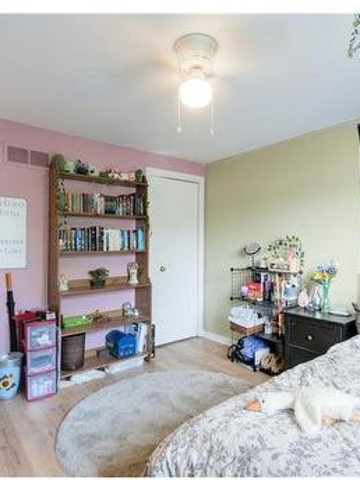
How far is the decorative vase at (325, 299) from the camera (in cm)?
277.5
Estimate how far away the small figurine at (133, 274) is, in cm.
334.2
